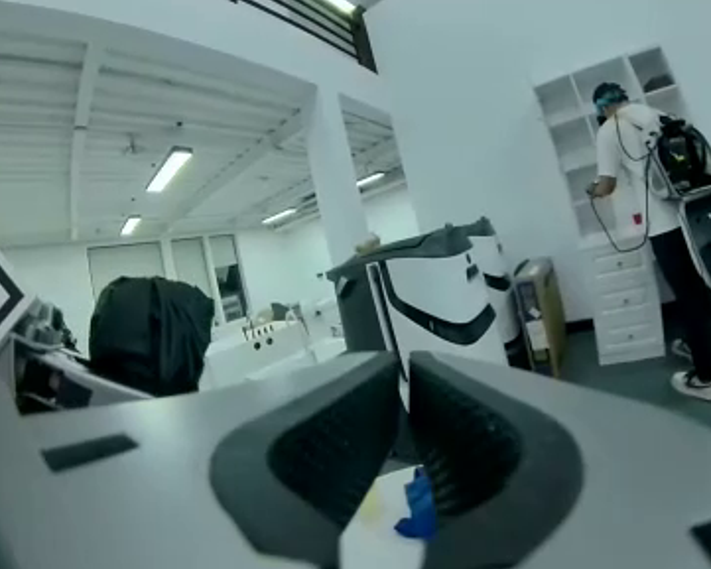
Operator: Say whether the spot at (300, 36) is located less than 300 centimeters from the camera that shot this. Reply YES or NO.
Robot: YES.
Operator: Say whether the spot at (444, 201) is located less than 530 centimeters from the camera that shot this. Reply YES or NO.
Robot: YES.
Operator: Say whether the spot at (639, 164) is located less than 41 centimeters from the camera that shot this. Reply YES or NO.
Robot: NO.
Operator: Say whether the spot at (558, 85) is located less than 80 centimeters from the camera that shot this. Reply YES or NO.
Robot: NO.
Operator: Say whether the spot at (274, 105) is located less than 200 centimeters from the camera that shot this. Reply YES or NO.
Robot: NO.
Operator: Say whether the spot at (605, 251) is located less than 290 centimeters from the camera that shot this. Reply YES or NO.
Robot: YES.
